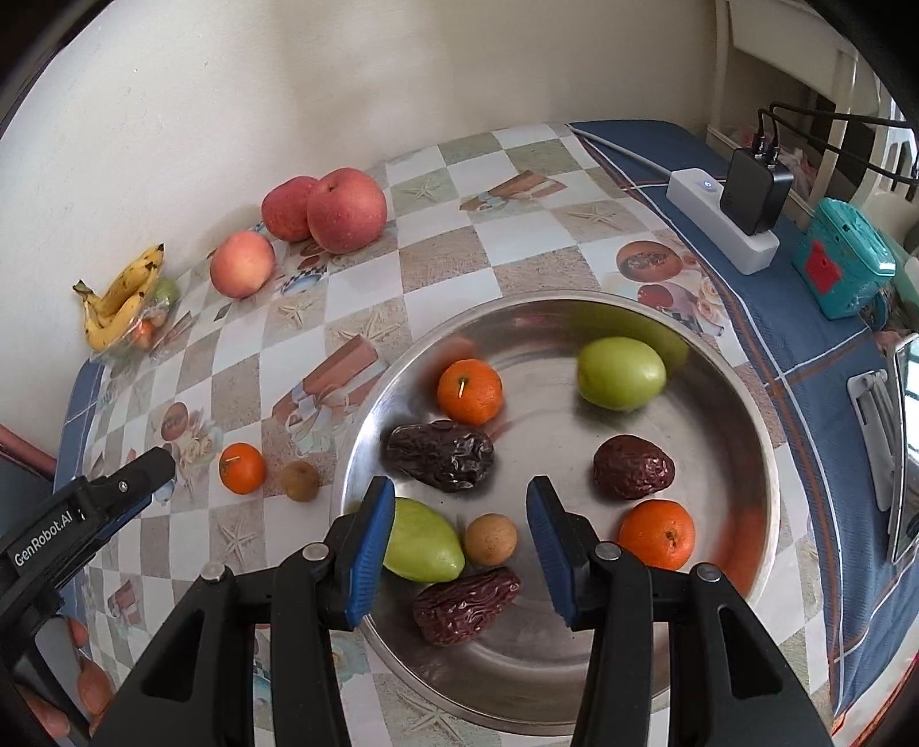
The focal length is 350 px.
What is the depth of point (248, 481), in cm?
19.7
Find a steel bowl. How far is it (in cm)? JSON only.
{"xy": [747, 437], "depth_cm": 13.4}
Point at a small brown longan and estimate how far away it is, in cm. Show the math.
Position in the image: (490, 539)
Edge pixels: (463, 542), (518, 538)
Size in pixels = √((518 - 463)² + (542 - 538)²) = 55 px
Physical size ≈ 2.6 cm
Distance = focal length × physical size / size in pixels = 350 × 2.6 / 55 = 16.5 cm
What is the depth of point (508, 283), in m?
0.226
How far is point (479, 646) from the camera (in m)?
0.147
